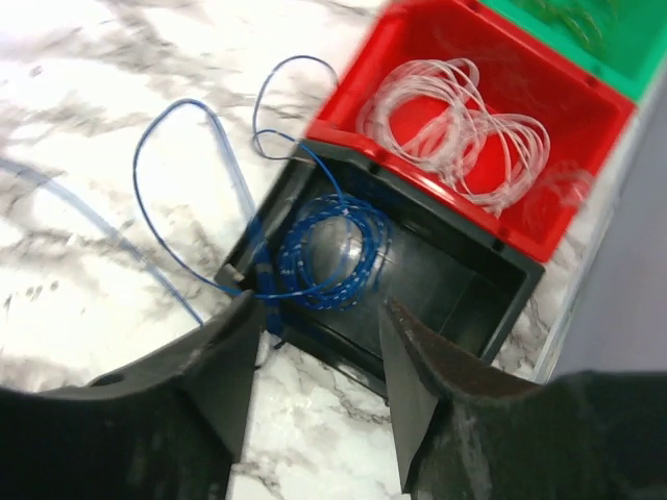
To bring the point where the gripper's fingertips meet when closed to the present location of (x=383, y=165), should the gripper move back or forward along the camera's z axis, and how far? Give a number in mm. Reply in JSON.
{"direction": "forward", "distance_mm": 98}

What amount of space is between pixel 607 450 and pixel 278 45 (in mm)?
353

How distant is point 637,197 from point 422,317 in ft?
0.737

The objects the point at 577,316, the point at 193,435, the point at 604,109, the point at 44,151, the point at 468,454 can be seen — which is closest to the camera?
the point at 468,454

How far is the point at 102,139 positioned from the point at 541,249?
1.076ft

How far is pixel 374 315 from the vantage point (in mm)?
322

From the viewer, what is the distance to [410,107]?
32.3 centimetres

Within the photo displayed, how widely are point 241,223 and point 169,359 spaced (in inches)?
9.49

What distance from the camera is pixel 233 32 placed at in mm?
324

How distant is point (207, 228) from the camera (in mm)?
319

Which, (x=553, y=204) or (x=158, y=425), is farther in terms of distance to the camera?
(x=553, y=204)

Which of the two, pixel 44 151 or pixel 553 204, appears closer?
pixel 553 204

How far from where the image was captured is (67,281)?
0.312 meters

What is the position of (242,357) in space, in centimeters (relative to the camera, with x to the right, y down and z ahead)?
(-2.8, 3.1, 12.0)

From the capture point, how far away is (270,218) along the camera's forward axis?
283 mm

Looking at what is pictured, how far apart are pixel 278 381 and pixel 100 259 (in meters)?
0.167

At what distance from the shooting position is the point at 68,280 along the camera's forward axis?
312 millimetres

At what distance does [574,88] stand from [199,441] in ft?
0.967

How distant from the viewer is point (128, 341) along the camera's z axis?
31.3cm

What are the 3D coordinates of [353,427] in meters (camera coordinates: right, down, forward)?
(0.014, 0.138, 0.322)

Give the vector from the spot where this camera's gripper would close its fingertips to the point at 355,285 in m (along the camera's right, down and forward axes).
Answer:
(0.020, 0.006, 0.162)

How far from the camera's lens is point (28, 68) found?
31.4 centimetres

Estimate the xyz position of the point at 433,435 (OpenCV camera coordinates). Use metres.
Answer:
(0.017, 0.032, 0.072)

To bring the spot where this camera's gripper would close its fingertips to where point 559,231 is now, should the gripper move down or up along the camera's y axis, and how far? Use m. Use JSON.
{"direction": "up", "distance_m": 0.033}

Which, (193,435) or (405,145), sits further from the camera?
(405,145)

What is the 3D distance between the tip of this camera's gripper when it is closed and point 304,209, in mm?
162

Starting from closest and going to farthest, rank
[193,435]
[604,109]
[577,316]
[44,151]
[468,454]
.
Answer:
[468,454], [193,435], [604,109], [44,151], [577,316]
